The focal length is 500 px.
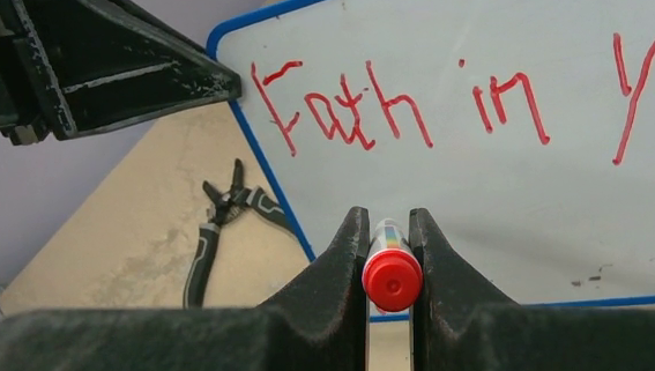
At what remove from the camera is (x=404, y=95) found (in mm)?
243

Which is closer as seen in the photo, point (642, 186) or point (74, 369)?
point (74, 369)

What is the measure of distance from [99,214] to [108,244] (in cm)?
5.7

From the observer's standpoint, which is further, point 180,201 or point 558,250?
point 180,201

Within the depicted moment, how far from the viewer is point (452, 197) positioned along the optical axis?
0.870ft

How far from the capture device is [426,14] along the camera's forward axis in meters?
0.218

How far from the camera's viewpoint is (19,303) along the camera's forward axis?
59.2 cm

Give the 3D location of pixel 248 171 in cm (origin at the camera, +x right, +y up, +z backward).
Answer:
(-7.8, 1.5, -52.5)

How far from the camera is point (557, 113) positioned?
0.724 feet

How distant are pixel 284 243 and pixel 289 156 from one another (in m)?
0.171

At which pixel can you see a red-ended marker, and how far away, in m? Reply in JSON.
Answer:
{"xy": [393, 273], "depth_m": 0.096}

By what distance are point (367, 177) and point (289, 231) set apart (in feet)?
0.608

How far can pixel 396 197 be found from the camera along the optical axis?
0.910 feet

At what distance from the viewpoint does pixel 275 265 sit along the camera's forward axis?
0.437 meters

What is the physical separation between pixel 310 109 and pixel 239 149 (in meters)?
0.298

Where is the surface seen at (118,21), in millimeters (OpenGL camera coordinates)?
(-94, 75, -238)

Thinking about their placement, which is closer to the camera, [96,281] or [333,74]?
[333,74]

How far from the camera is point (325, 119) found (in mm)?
266
